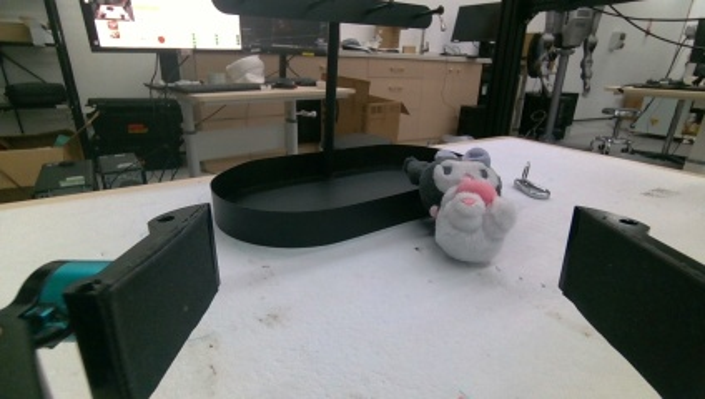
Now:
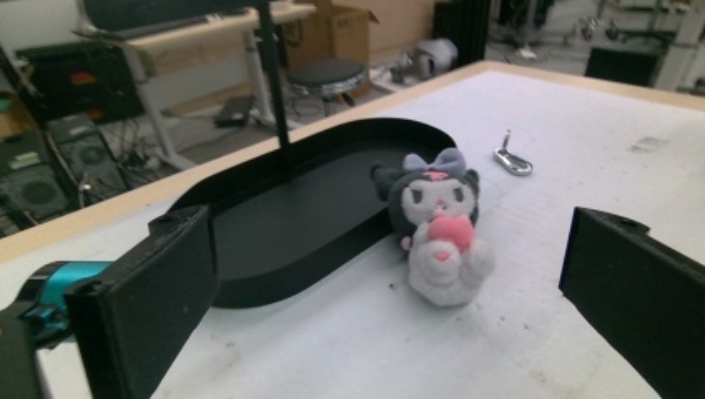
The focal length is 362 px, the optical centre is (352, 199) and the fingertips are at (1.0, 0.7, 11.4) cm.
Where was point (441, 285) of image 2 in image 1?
[466, 230]
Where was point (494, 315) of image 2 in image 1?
[513, 275]
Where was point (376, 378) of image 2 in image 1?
[400, 301]
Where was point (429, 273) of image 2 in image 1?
[456, 216]
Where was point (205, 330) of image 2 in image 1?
[243, 256]
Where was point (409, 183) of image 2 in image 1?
[441, 162]
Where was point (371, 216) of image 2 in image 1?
[402, 192]
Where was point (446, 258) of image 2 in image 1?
[472, 203]
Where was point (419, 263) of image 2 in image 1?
[447, 213]
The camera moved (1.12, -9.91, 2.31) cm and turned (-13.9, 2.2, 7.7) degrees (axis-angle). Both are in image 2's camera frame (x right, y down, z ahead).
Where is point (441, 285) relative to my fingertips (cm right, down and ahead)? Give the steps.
In image 1: (466, 230)
Lens distortion: small
Without the rotation = (466, 230) rotated by (13.9, -2.2, -7.7) degrees = (450, 127)
Disparity in y = 127 - 285 = -158 px
Pixels from centre = 127 - 199 = -72 px
Depth = (focal length × move down - pixels from centre × move ahead) / disparity = (362 × (-9.91) - (-72) × 2.31) / (-158) = (-3587.42 - (-166.32)) / (-158) = -3421.1 / (-158) = 21.7 cm
Right of the camera = (x - centre x) × depth / focal length = (441 - 352) × 21.7 / 362 = 5.3 cm
Down from the camera = (y - centre y) × depth / focal length = (285 - 199) × 21.7 / 362 = 5.2 cm
Offset = (right, down, depth) - fingertips = (5.3, 5.2, 21.7) - (1.0, 0.7, 11.4) = (4.3, 4.5, 10.3) cm
If I closed now, would that point be between the fingertips? no
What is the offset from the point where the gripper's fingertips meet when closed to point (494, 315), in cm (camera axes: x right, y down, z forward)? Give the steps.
In image 1: (513, 275)
Lens distortion: small
Without the rotation = (513, 275) rotated by (13.9, -2.2, -7.7) degrees = (497, 165)
Disparity in y = 165 - 315 = -150 px
Pixels from centre = 165 - 199 = -34 px
Depth = (focal length × move down - pixels from centre × move ahead) / disparity = (362 × (-9.91) - (-34) × 2.31) / (-150) = (-3587.42 - (-78.54)) / (-150) = -3508.88 / (-150) = 23.4 cm
Right of the camera = (x - centre x) × depth / focal length = (494 - 352) × 23.4 / 362 = 9.2 cm
Down from the camera = (y - centre y) × depth / focal length = (315 - 199) × 23.4 / 362 = 7.5 cm
Offset = (right, down, depth) - fingertips = (9.2, 7.5, 23.4) - (1.0, 0.7, 11.4) = (8.2, 6.8, 12.0) cm
If I closed now, would that point be between the fingertips? no
